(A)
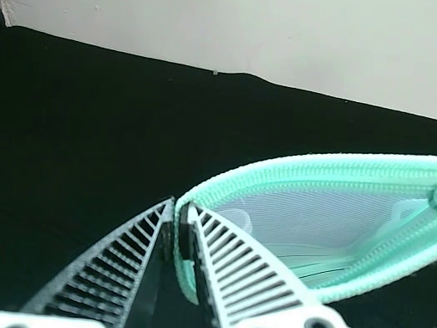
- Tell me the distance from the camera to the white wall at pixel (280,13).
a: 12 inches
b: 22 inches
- b: 22 inches
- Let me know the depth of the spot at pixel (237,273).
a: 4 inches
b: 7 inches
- a: 4 inches
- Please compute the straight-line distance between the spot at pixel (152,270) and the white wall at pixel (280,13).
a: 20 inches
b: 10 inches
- a: 20 inches
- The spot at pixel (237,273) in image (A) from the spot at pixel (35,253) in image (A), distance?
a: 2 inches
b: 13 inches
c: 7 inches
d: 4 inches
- b: 13 inches
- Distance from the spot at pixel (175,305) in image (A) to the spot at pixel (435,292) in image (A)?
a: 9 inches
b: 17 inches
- a: 9 inches
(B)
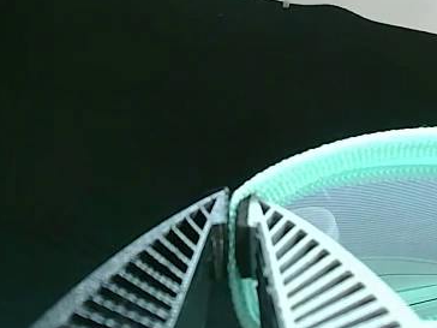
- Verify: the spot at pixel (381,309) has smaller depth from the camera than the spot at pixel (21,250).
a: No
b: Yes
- b: Yes
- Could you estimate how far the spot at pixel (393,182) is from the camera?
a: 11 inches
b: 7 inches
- b: 7 inches
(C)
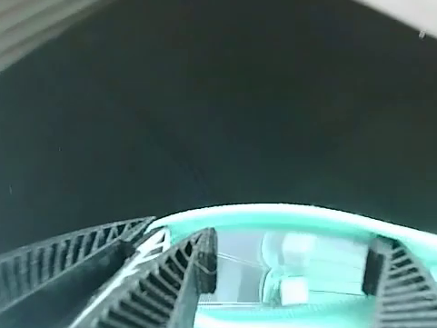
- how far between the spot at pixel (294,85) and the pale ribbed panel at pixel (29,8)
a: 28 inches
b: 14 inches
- b: 14 inches
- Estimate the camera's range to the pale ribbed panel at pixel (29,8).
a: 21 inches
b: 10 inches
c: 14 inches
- a: 21 inches
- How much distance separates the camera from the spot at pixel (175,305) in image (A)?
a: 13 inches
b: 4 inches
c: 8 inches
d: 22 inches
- a: 13 inches
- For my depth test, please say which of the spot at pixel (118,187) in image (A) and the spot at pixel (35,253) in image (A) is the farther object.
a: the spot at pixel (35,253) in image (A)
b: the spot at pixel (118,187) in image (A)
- b: the spot at pixel (118,187) in image (A)
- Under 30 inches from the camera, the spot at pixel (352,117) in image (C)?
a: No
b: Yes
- b: Yes
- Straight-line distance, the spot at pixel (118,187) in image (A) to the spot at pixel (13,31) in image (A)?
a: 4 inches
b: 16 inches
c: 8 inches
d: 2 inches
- b: 16 inches
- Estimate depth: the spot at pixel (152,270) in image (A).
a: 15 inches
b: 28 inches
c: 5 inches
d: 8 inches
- c: 5 inches
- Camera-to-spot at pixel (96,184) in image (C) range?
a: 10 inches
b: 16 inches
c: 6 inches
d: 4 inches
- b: 16 inches
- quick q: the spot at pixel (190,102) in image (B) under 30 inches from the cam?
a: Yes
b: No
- a: Yes
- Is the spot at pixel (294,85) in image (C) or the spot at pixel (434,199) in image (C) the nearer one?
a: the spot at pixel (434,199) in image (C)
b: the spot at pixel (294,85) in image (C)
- a: the spot at pixel (434,199) in image (C)
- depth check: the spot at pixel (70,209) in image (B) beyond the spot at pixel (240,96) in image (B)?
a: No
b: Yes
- a: No
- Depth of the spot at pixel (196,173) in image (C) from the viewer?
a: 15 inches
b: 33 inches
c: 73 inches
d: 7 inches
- a: 15 inches
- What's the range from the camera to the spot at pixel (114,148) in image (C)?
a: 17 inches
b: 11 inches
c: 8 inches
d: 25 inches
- a: 17 inches
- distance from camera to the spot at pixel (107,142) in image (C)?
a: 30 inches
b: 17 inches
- b: 17 inches
